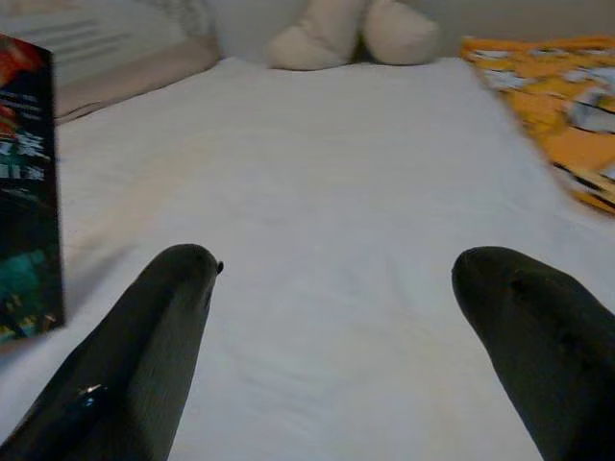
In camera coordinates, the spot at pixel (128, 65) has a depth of 96.0 cm.
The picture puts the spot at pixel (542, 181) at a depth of 42.5 cm.
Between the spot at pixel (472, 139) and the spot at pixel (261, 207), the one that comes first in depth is the spot at pixel (261, 207).
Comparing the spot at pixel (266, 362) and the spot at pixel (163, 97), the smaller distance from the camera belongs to the spot at pixel (266, 362).
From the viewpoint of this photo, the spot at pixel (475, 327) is 9.7 cm away.
